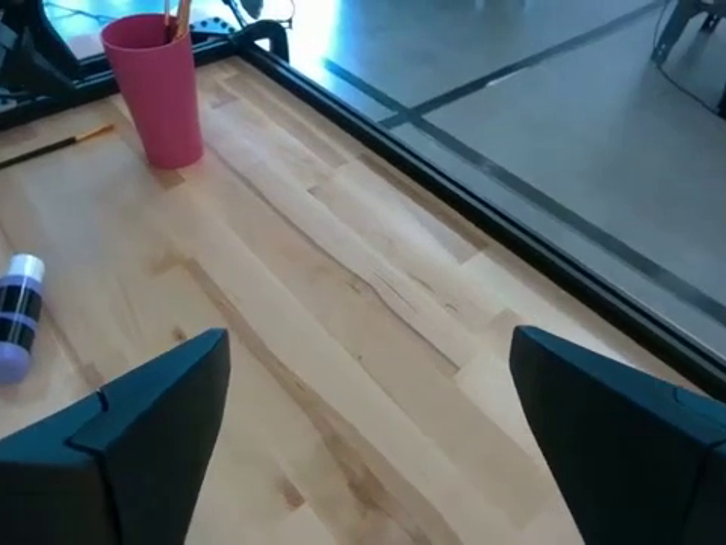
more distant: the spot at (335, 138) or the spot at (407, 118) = spot at (407, 118)
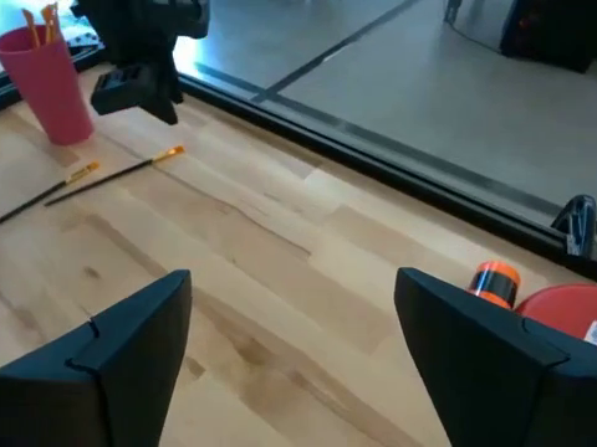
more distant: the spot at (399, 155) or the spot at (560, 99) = spot at (560, 99)
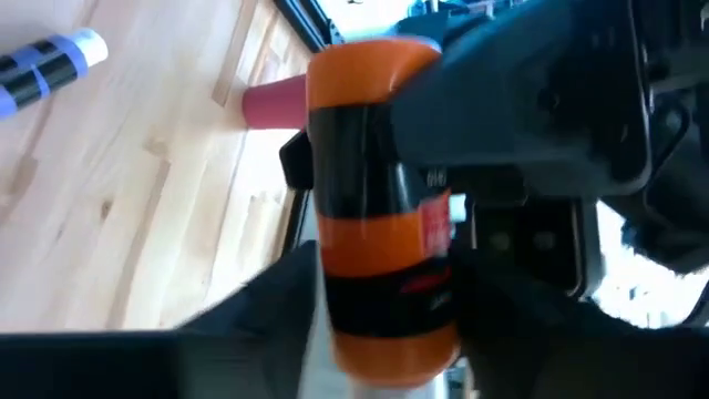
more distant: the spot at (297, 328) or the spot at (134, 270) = spot at (134, 270)
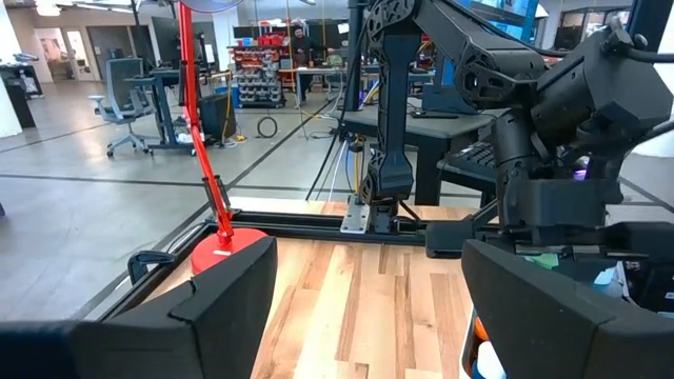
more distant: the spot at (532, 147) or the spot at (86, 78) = spot at (86, 78)
